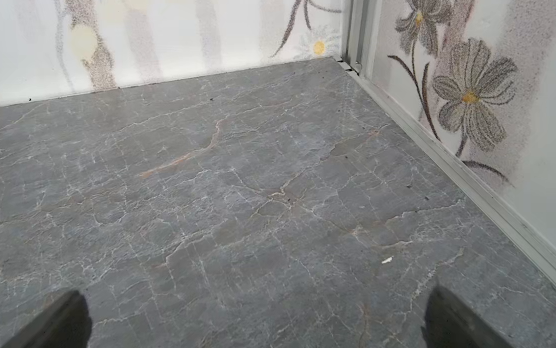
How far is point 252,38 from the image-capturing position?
19.38 inches

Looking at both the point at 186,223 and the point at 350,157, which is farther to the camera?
the point at 350,157

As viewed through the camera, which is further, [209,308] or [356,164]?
[356,164]

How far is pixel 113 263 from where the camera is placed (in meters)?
0.249

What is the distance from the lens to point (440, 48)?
38.7cm

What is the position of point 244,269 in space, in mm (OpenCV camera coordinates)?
(-25, 61, 249)

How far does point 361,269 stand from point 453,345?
0.160 m

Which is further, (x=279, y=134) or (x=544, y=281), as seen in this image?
(x=279, y=134)

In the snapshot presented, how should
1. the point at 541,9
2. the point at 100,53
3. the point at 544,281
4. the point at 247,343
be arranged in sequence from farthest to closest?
the point at 100,53 → the point at 541,9 → the point at 544,281 → the point at 247,343

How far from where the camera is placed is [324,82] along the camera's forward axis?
44.1 centimetres

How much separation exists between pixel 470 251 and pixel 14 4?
0.540 metres

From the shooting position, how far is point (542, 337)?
0.225 metres

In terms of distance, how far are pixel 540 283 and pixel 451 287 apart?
5.8cm

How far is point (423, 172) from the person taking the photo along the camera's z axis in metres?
0.322

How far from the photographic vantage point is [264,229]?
0.901 ft

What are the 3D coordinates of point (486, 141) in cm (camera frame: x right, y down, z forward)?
(21.2, -3.4, 36.6)

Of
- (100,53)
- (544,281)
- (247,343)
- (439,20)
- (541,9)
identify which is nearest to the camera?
(247,343)

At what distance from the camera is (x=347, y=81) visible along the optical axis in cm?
44.1

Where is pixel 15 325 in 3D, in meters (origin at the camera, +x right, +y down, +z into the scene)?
(-0.167, 0.088, 0.216)

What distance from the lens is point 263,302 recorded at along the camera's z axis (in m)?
0.233

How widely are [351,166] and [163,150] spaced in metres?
0.188

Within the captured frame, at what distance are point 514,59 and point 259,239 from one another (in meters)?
0.270

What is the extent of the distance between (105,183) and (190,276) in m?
0.131
